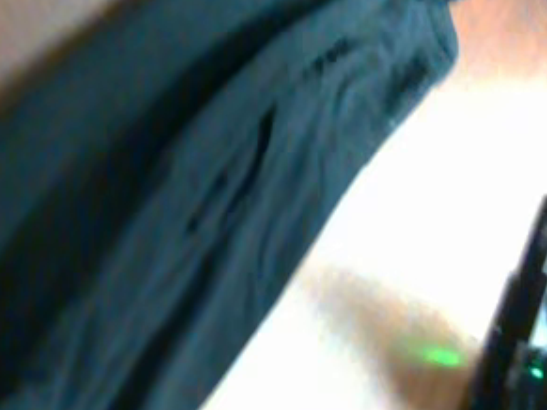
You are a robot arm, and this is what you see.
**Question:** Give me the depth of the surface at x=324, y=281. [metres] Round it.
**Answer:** The estimated depth of the surface at x=324, y=281 from the camera is 0.33 m.

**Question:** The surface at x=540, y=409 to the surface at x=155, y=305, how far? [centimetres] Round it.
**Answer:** Straight-line distance, the surface at x=540, y=409 to the surface at x=155, y=305: 36 cm.

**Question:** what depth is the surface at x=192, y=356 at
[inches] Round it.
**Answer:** Looking through the camera, the surface at x=192, y=356 is about 10 in away.

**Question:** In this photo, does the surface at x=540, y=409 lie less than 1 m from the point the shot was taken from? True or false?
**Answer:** true

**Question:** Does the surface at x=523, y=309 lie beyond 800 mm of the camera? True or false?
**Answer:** false

